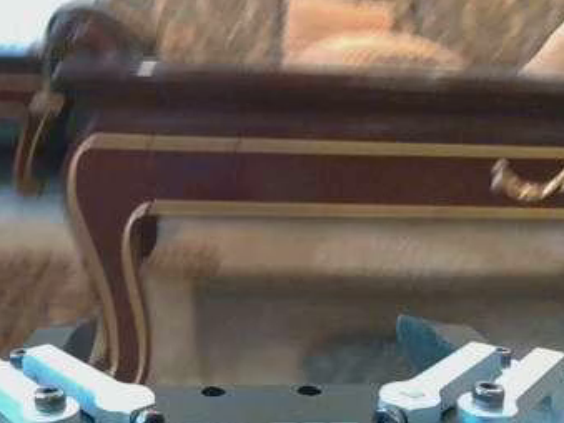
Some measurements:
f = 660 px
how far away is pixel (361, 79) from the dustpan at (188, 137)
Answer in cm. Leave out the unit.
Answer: Can't see any dustpan
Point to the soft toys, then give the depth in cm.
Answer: Not in frame
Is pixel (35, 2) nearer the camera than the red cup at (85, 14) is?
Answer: Red cup not found
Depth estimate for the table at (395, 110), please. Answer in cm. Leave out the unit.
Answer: 93
